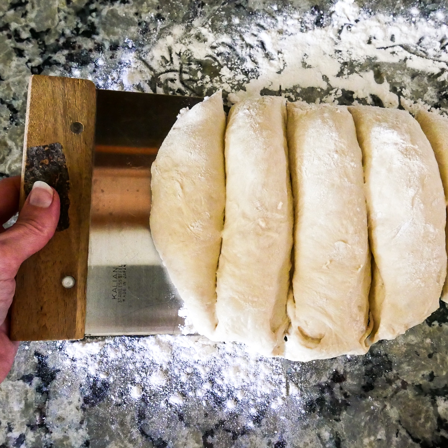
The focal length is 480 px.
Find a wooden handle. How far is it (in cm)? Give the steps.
Pixel: (73, 186)
Opposite edges: (50, 338), (64, 78)
Apparent span = sqrt((64 - 50)^2 + (338 - 78)^2) = 260 px
True span ≈ 15.0 cm
Depth = focal length * true span / apparent span = 480 * 15.0 / 260 = 27.7 cm
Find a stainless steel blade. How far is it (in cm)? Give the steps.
Pixel: (126, 217)
Opposite edges: (126, 333), (131, 93)
Apparent span = sqrt((131 - 126)^2 + (333 - 93)^2) = 240 px
True span ≈ 14.5 cm
Depth = focal length * true span / apparent span = 480 * 14.5 / 240 = 29.0 cm
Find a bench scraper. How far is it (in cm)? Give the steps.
Pixel: (95, 212)
Opposite edges: (93, 83), (93, 334)
Apparent span = 334 - 83 = 251 px
True span ≈ 14.8 cm
Depth = focal length * true span / apparent span = 480 * 14.8 / 251 = 28.3 cm
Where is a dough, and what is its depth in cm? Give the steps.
Pixel: (327, 236)
Opposite edges: (324, 105), (329, 356)
Apparent span = sqrt((329 - 324)^2 + (356 - 105)^2) = 251 px
True span ≈ 14.0 cm
Depth = focal length * true span / apparent span = 480 * 14.0 / 251 = 26.8 cm
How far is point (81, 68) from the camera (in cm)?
33.6
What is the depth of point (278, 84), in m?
0.343
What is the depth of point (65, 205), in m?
0.276
